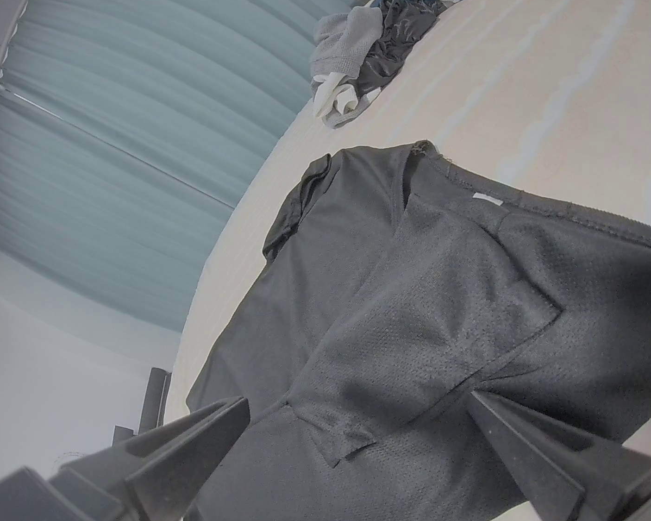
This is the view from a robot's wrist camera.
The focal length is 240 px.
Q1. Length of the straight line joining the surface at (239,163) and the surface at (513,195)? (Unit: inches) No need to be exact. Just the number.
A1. 67

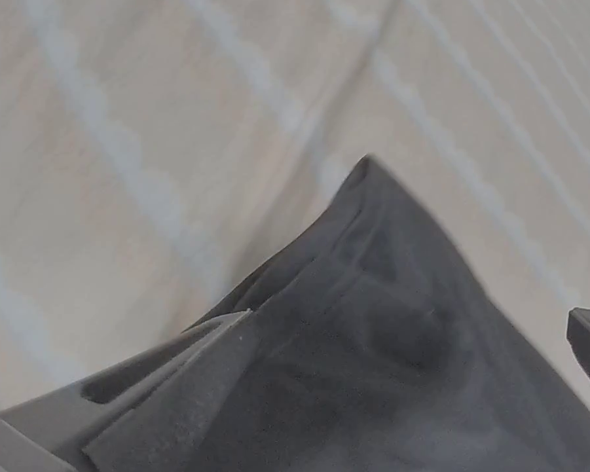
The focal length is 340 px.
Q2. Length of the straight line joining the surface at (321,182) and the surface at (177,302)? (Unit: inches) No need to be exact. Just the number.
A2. 3

